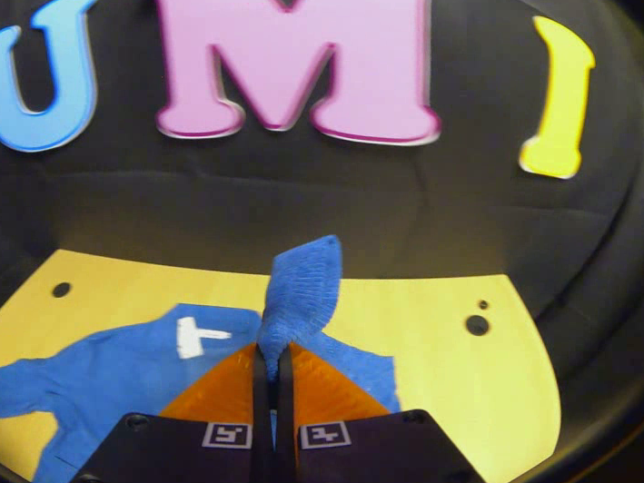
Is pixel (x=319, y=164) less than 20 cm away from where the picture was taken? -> No
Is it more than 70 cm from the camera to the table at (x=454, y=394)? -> No
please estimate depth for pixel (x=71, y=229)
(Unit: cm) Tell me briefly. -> That's 47.8 cm.
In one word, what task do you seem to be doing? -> Folding
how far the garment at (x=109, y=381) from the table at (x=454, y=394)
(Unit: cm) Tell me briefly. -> roughly 52.5 cm
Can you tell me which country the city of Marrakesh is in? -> Marrakesh is in Morocco.
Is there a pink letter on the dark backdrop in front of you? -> Yes, there is.
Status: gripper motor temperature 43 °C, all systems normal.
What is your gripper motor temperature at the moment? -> My gripper motor temperature is 43 °C.
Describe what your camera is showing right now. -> An orange-and-black gripper pinches up part of a blue garment lying on a yellow surface, with large colourful letters on a black backdrop behind it.
